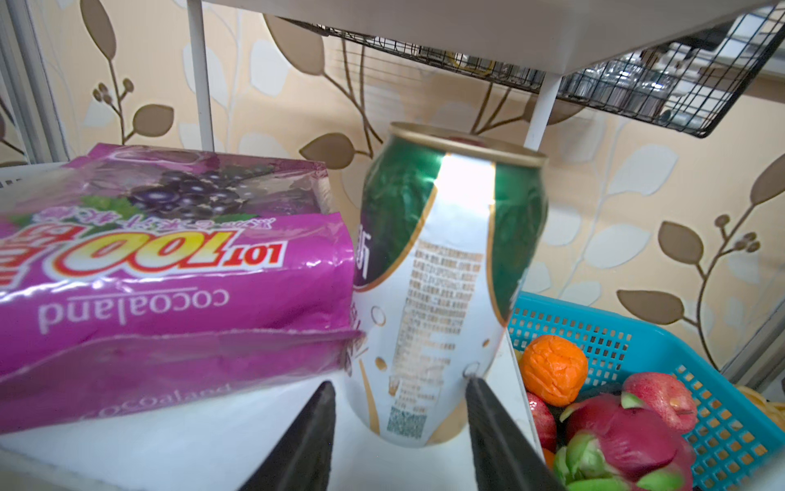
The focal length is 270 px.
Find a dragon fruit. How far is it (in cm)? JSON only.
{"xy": [622, 452], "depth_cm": 22.1}
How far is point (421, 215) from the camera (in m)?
0.076
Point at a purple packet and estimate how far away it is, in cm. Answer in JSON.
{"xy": [176, 260], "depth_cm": 8.7}
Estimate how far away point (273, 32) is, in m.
0.367
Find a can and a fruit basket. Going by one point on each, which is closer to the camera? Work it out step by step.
Can: pixel (454, 210), depth ≈ 7.4 cm
Fruit basket: pixel (726, 449), depth ≈ 26.4 cm
Depths: 7.4 < 26.4
Closer: can
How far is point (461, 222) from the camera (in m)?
0.074
